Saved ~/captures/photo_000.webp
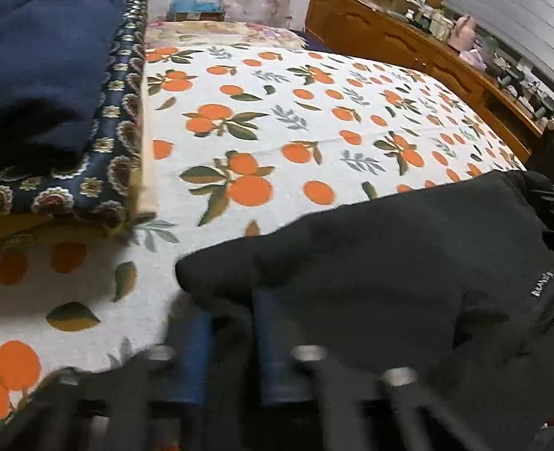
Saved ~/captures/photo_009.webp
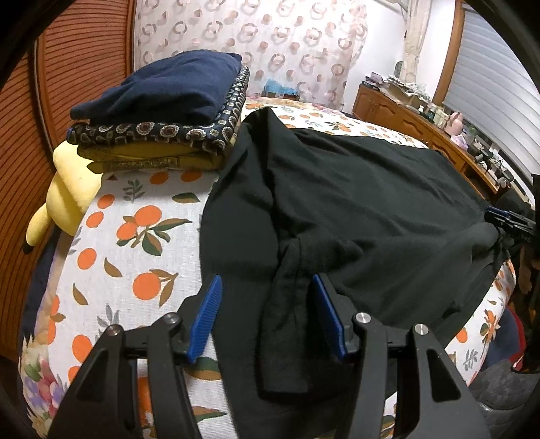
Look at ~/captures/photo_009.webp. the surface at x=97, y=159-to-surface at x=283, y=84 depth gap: 1580 millimeters.
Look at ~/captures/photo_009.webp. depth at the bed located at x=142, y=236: 142 millimeters.
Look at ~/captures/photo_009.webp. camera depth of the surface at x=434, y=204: 212 millimeters.
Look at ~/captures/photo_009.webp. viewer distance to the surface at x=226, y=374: 87 millimeters.
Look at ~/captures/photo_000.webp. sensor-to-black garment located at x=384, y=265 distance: 145 millimeters.
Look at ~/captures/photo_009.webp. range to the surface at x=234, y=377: 87 millimeters.
